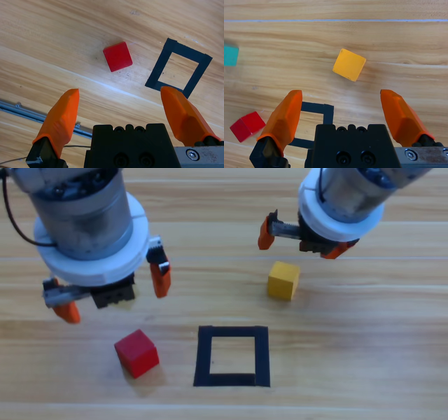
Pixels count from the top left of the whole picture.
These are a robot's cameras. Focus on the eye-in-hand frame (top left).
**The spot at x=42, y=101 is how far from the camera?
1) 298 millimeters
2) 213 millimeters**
1

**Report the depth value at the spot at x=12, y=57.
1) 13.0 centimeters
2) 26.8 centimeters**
2

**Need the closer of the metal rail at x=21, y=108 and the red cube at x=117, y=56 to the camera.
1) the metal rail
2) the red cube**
2

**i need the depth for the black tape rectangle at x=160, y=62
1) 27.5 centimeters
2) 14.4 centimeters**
1

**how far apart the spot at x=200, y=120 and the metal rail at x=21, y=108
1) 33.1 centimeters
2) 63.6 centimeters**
1

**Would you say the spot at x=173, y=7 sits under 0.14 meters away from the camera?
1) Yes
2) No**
2

